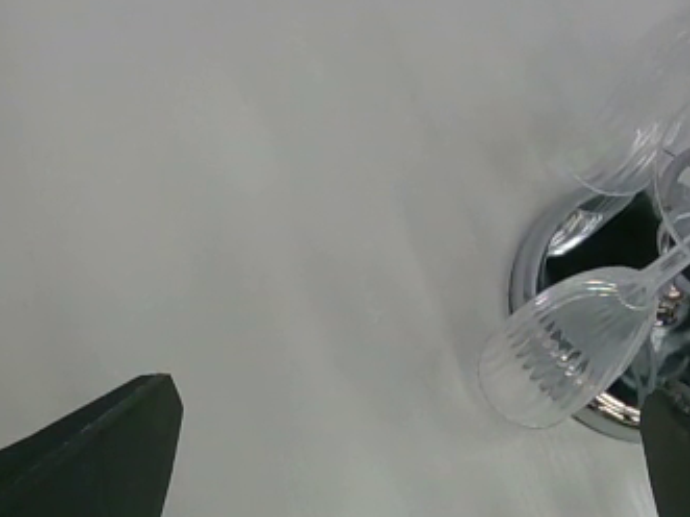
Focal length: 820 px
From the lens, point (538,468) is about 0.405 meters away.
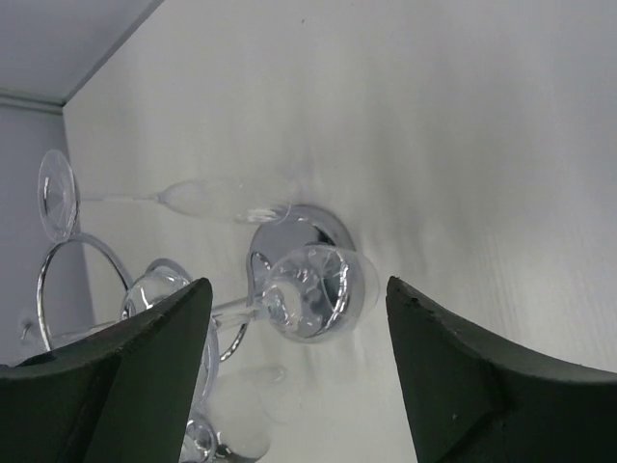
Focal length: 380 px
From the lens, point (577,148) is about 0.260 meters away.
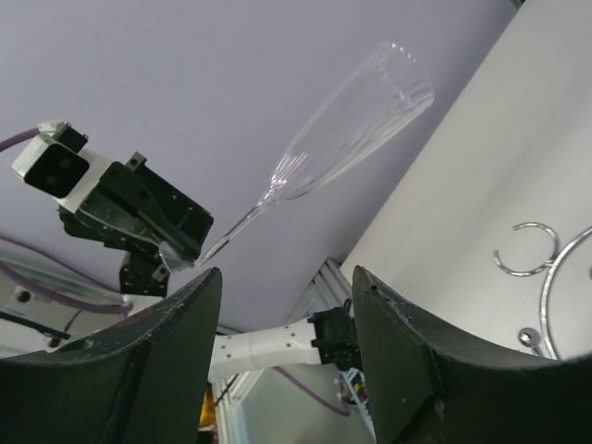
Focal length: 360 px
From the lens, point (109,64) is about 0.644 meters away.
